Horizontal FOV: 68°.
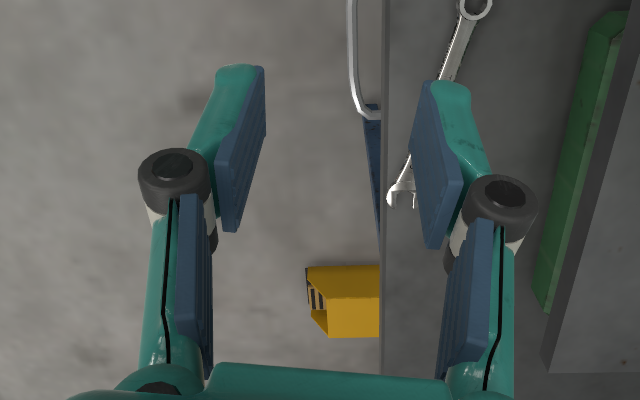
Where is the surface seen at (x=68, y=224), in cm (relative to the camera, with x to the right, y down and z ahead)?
(-78.0, 7.6, 147.0)

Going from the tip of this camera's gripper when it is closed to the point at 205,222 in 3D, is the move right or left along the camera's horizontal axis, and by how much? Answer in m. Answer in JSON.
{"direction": "left", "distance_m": 0.030}

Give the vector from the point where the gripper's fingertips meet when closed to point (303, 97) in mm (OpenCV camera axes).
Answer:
(-48, -249, 1102)

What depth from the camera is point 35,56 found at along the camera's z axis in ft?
3.940

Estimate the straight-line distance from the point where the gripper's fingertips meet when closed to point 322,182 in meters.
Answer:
1.233

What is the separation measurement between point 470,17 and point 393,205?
15.1 cm

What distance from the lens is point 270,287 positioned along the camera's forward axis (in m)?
1.582

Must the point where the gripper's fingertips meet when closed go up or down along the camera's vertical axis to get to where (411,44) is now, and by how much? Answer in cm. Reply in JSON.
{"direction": "up", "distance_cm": 8.8}

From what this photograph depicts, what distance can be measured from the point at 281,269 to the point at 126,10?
2.821 ft

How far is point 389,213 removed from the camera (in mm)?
396

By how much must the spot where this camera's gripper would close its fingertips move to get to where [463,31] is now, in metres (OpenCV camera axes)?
(0.089, -0.092, 0.178)

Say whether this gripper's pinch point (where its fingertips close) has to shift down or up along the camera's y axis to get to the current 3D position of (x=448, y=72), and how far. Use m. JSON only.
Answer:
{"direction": "up", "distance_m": 0.069}

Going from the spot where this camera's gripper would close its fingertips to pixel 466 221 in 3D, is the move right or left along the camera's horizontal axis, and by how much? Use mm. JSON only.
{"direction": "right", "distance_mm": 27}

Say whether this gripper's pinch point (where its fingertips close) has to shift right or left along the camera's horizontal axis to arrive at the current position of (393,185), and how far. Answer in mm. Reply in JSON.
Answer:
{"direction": "right", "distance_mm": 53}

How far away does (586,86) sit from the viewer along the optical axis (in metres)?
0.312

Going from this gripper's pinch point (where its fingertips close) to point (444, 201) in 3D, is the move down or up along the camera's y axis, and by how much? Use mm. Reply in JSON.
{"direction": "down", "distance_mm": 19}

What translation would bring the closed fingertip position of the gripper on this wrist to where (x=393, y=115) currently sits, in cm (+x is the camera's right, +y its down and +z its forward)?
(4.9, -4.4, 21.7)

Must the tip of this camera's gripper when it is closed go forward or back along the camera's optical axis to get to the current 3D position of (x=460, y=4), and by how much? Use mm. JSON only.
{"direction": "forward", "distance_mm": 167}

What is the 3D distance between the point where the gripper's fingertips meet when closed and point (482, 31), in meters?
0.231
